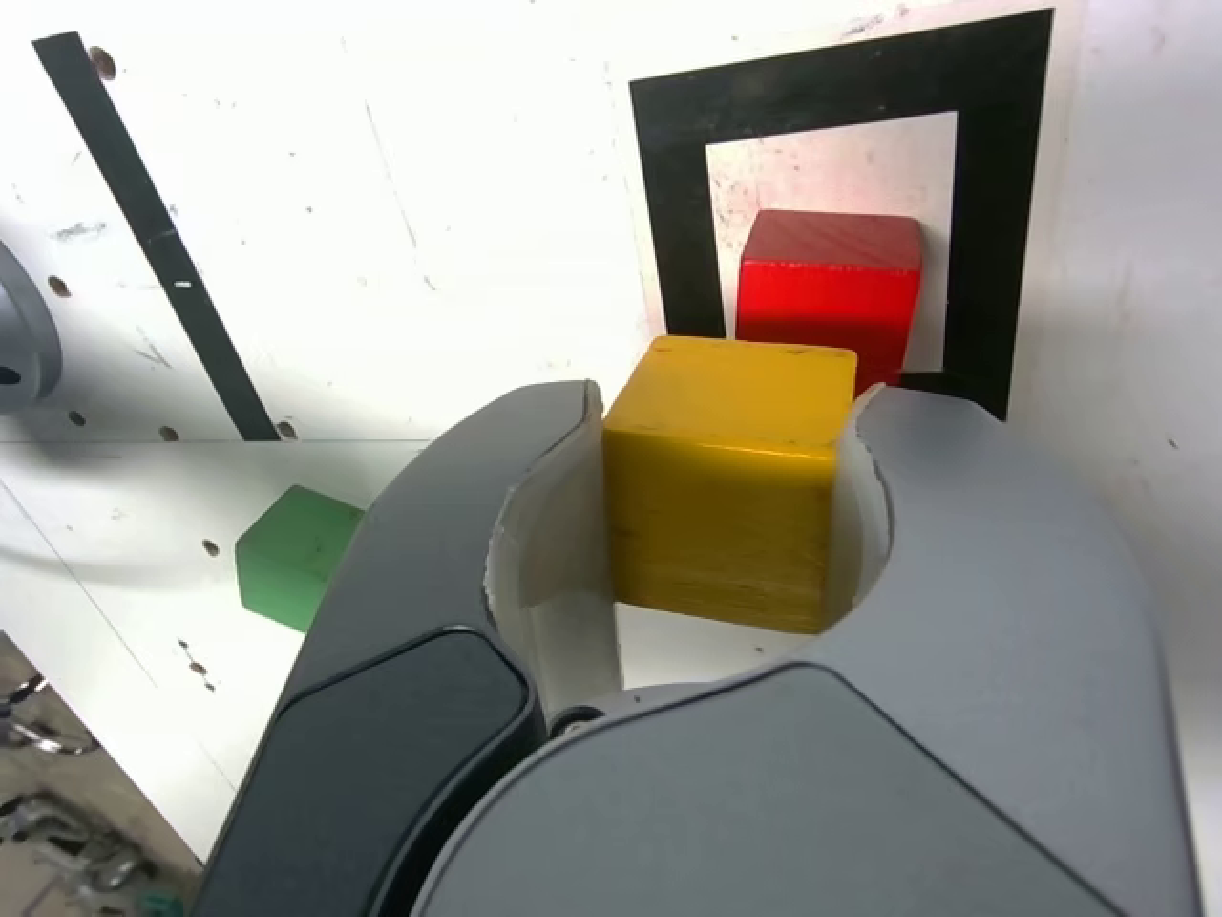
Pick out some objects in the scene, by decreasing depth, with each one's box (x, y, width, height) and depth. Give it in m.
- green block: [235, 485, 128, 147], 0.289 m
- red wooden block: [735, 210, 187, 184], 0.168 m

